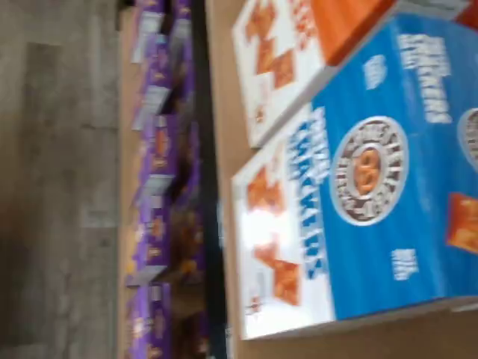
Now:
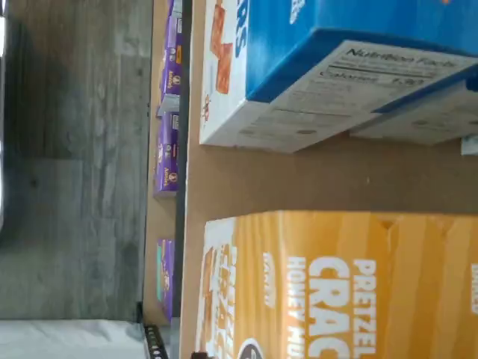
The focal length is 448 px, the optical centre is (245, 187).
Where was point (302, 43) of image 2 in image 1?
[421, 299]
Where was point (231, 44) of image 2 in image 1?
[296, 265]
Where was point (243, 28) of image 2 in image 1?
[317, 258]
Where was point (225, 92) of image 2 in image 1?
[294, 304]
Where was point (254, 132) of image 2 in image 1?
[311, 331]
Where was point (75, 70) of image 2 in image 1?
[39, 248]
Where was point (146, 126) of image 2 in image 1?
[113, 296]
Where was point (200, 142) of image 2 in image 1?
[244, 338]
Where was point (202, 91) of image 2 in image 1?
[242, 290]
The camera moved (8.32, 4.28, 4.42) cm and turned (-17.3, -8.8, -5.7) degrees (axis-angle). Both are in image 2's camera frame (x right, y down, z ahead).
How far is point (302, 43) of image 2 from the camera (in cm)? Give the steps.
Same point in image 1: (421, 299)
Lens distortion: small
Without the rotation = (421, 299) rotated by (17.3, 8.8, 5.7) degrees = (492, 185)
Disparity in x = 492 - 302 = 190 px
Pixels from centre = 492 - 245 = 247 px
Depth = (focal length * move right - pixels from centre * move ahead) / disparity = (448 * 8.32 - 247 * 4.42) / 190 = (3727.36 - 1091.74) / 190 = 2635.62 / 190 = 13.9 cm
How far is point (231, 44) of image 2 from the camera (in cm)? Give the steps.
Same point in image 1: (296, 265)
Lens distortion: small
Without the rotation = (296, 265) rotated by (17.3, 8.8, 5.7) degrees = (366, 137)
Disparity in x = 366 - 231 = 135 px
Pixels from centre = 366 - 245 = 121 px
Depth = (focal length * move right - pixels from centre * move ahead) / disparity = (448 * 8.32 - 121 * 4.42) / 135 = (3727.36 - 534.82) / 135 = 3192.54 / 135 = 23.6 cm
